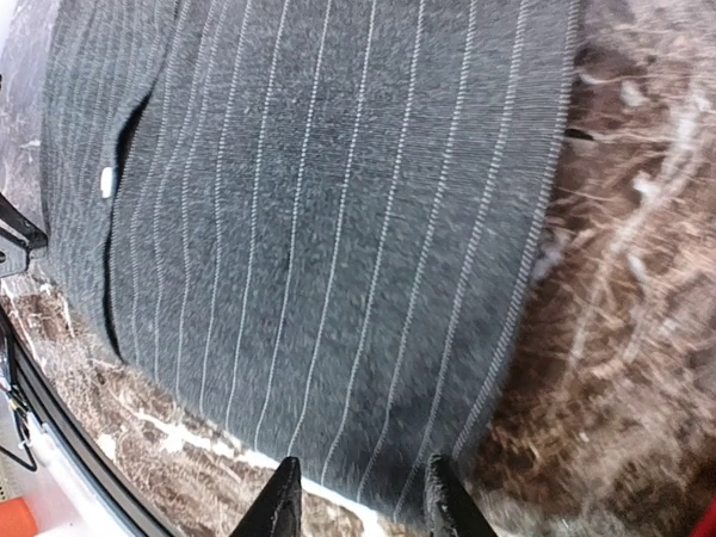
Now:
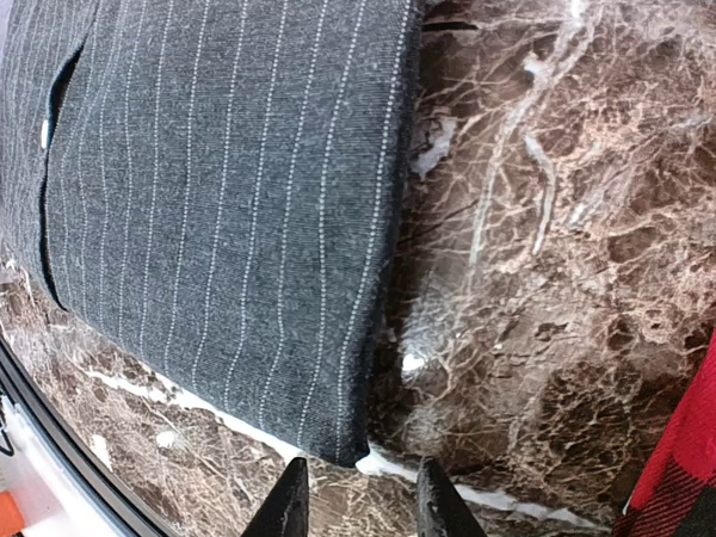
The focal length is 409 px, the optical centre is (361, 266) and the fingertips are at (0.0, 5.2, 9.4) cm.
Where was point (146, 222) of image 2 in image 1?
[238, 302]
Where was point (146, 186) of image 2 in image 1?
[238, 265]
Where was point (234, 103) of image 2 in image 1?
[348, 194]
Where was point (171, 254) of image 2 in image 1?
[267, 337]
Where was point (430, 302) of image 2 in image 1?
[526, 395]
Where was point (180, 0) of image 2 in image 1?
[281, 66]
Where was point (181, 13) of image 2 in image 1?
[286, 84]
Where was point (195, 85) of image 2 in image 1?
[302, 168]
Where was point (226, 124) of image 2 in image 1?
[337, 215]
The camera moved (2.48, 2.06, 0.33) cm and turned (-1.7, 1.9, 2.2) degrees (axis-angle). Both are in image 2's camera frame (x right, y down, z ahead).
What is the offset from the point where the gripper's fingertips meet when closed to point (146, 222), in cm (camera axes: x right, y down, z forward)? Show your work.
Same point in image 1: (238, 302)
Lens distortion: too large to triangulate
Estimated depth ≈ 11.5 cm
Right of the camera ≈ -6.7 cm
Down from the camera ≈ -1.4 cm
Offset = (right, down, depth) − fingertips = (-6.7, -1.4, 11.5) − (0.0, 5.2, 9.4) = (-6.7, -6.6, 2.1) cm
Is that point where the fingertips would close? no
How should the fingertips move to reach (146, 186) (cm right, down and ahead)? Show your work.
Same point in image 1: (238, 265)
Lens distortion: too large to triangulate
Estimated depth ≈ 11.2 cm
Right of the camera ≈ -6.6 cm
Down from the camera ≈ -2.5 cm
Offset = (right, down, depth) − fingertips = (-6.6, -2.5, 11.2) − (0.0, 5.2, 9.4) = (-6.6, -7.7, 1.8) cm
Is that point where the fingertips would close? no
